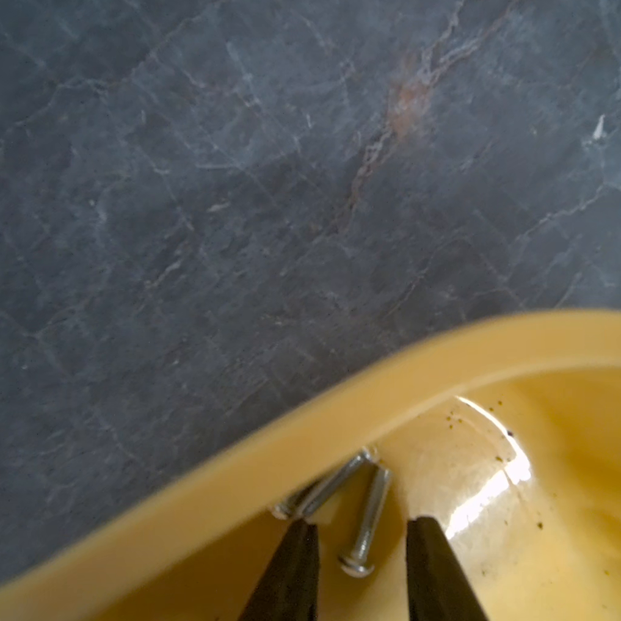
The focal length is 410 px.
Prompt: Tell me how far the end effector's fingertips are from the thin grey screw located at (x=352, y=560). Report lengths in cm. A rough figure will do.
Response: 1

